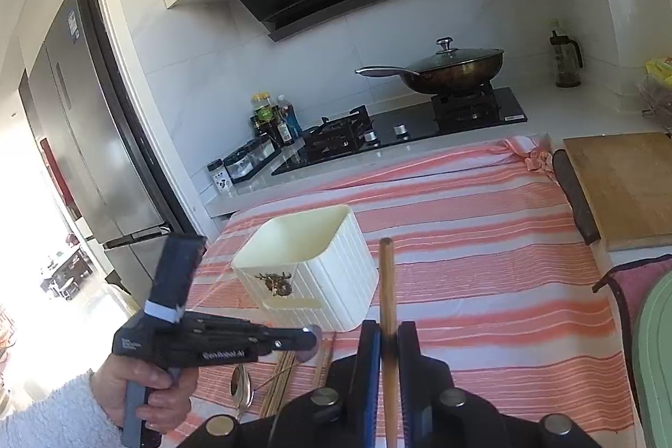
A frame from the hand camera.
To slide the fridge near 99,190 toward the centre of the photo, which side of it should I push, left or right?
Left

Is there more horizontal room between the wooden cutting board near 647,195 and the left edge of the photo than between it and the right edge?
Yes

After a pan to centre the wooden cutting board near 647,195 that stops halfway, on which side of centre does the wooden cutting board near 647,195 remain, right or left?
Right

